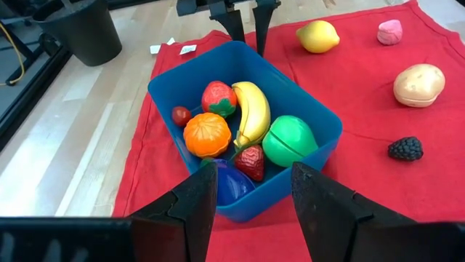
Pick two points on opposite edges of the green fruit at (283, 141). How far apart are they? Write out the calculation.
Actual span ≈ 4.8 cm
Endpoints: (264, 153), (309, 127)
Span in pixels = √((309 − 264)² + (153 − 127)²) = 52 px
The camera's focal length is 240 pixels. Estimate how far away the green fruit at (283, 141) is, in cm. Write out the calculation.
Distance = focal length × actual span / span in pixels = 240 × 4.8 / 52 = 22.2 cm
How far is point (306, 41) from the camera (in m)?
0.335
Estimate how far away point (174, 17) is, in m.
0.521
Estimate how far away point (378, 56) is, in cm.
32.0
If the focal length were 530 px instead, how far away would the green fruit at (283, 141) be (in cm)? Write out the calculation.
Distance = focal length × actual span / span in pixels = 530 × 4.8 / 52 = 48.9 cm
